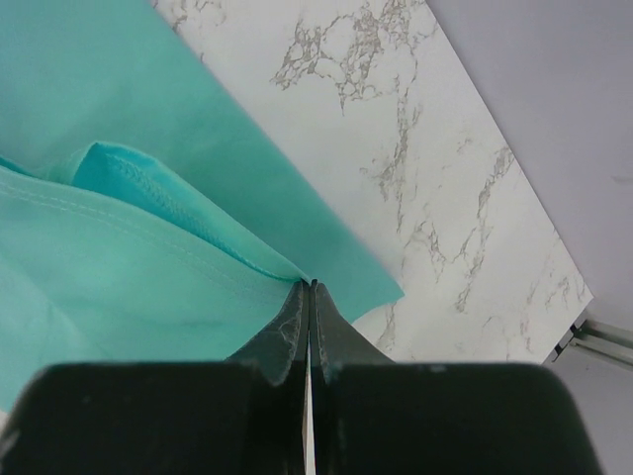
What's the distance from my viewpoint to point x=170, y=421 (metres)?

Close to 0.031 metres.

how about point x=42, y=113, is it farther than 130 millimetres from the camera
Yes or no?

yes

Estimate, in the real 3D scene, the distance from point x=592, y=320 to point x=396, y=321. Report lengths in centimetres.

About 27.5 centimetres.

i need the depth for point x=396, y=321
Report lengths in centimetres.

I'd estimate 31.6 centimetres.

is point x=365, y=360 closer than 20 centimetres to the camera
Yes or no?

yes

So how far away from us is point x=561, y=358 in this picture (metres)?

Estimated at 0.438 metres.

